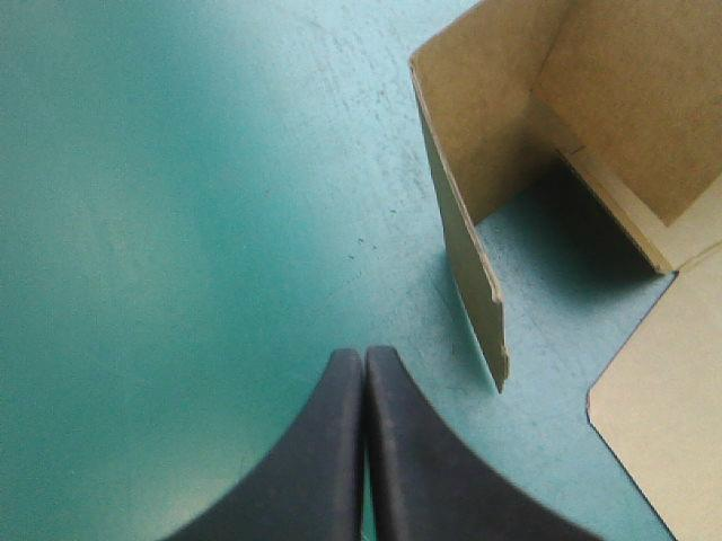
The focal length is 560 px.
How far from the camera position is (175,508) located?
1.125ft

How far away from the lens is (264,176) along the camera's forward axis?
1.326 ft

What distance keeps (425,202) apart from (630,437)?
0.611 feet

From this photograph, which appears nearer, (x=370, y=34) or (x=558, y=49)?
(x=558, y=49)

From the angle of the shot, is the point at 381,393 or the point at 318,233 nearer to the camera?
the point at 381,393

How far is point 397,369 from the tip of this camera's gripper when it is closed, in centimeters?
1.9

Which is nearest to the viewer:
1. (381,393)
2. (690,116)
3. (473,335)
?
(381,393)

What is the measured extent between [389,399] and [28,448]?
1.205 feet

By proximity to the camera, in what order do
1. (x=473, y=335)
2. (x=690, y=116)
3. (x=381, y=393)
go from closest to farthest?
(x=381, y=393) < (x=690, y=116) < (x=473, y=335)

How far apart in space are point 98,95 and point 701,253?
0.44 metres

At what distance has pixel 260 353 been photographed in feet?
1.20

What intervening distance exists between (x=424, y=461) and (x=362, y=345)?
286mm

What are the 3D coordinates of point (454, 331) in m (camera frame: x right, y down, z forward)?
(0.062, 0.056, 0.352)

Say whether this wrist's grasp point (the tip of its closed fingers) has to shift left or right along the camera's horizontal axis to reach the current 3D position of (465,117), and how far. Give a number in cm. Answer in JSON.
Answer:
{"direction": "right", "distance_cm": 5.0}

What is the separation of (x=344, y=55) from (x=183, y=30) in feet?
0.45

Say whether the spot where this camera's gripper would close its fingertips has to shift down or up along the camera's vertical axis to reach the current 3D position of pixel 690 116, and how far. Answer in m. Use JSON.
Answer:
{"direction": "up", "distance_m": 0.081}

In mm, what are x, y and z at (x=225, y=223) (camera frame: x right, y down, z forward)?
(-93, -14, 397)

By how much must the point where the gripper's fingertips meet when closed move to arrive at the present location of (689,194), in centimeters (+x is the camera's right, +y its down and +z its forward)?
(14.3, -5.3, 12.5)

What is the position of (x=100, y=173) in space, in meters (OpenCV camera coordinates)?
(-0.192, -0.053, 0.423)

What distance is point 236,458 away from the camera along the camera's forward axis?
0.35 metres

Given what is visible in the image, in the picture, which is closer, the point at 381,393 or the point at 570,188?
the point at 381,393

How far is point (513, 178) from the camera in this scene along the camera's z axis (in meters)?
0.35

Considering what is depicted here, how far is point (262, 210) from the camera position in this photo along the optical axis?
0.40 metres

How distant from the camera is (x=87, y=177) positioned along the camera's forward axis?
1.391 ft

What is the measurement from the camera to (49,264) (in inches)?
16.00

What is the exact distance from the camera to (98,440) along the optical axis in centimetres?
36.2

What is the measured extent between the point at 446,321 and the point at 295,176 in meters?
0.15
